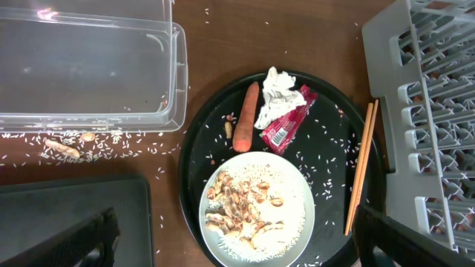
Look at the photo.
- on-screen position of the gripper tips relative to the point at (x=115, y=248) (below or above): Above.
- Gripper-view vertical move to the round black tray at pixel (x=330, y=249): Down.
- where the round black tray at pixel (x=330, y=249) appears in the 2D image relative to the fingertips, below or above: Below.
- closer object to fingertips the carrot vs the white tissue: The carrot.
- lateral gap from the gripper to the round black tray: 15.9 centimeters right.
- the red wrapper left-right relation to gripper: Right.
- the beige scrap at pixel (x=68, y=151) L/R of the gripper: Left.
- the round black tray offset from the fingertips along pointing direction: 21.0 centimeters.
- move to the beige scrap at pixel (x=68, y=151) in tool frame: 25.0 centimeters left, 10.7 centimeters down, 23.3 centimeters forward.
